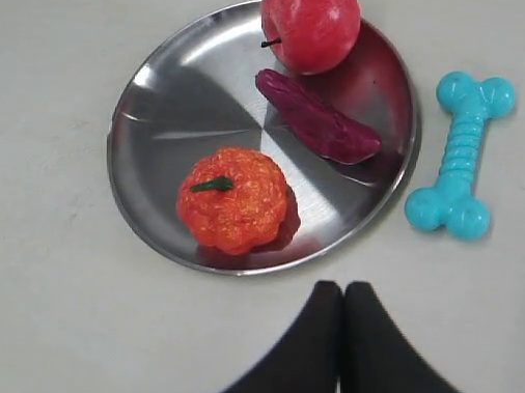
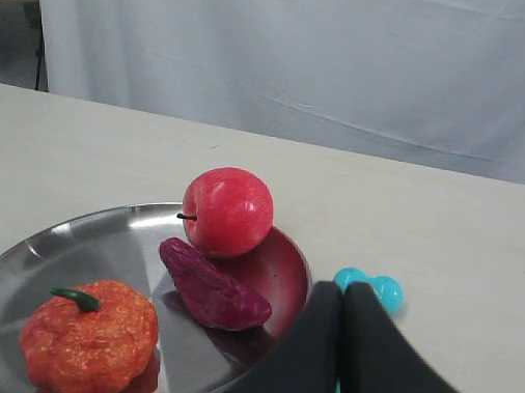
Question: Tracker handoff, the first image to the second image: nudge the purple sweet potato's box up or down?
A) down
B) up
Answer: A

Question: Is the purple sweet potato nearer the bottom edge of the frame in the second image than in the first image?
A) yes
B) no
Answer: A

